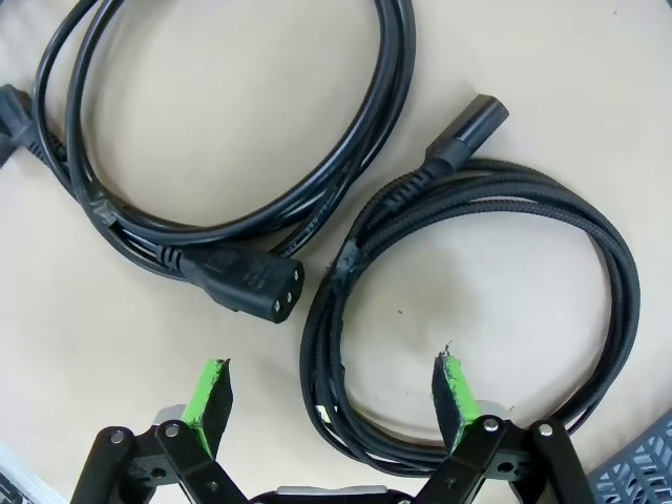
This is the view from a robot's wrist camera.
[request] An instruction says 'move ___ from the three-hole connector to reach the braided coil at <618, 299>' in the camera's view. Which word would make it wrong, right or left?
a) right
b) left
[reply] b
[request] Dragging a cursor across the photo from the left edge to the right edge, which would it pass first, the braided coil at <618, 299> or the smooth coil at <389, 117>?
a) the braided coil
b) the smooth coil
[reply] b
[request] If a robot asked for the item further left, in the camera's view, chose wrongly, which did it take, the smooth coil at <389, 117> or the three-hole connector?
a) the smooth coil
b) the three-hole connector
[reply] a
